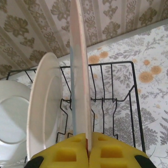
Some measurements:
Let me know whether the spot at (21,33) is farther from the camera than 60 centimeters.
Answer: No.
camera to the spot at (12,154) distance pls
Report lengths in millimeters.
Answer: 322 millimeters.
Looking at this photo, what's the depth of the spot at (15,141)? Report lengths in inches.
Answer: 12.9 inches.
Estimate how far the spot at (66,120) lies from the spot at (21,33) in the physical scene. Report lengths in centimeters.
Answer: 29.4 centimeters.
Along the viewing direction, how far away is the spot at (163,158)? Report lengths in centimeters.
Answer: 33.0 centimeters.
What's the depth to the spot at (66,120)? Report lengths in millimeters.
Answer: 419 millimeters.
